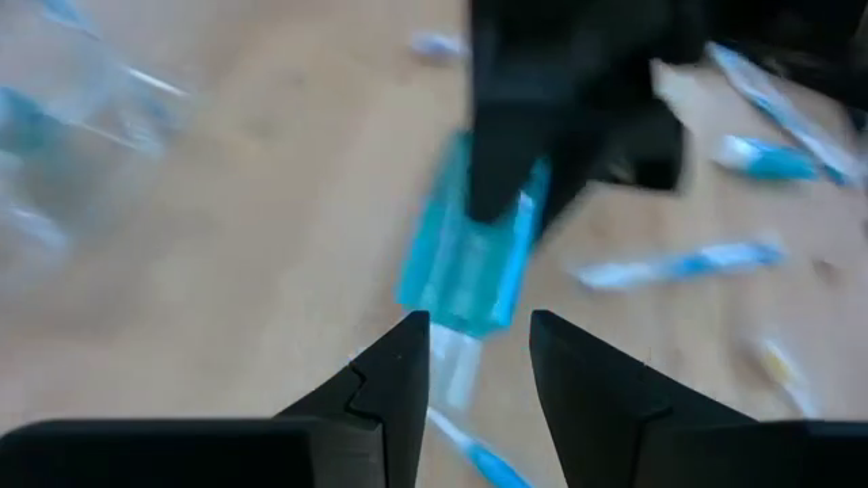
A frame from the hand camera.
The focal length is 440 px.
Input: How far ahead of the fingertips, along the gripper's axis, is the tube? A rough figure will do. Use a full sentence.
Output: The forward offset of the tube from the gripper's fingertips along the tool axis is 0.02m.
